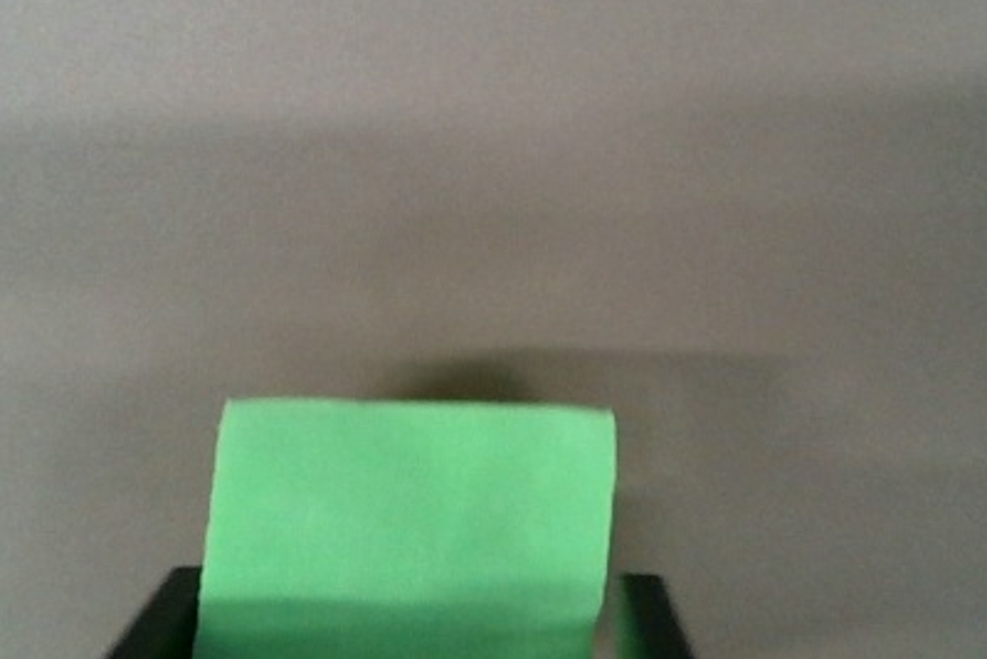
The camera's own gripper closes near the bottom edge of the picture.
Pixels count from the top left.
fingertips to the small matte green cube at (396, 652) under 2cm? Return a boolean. false
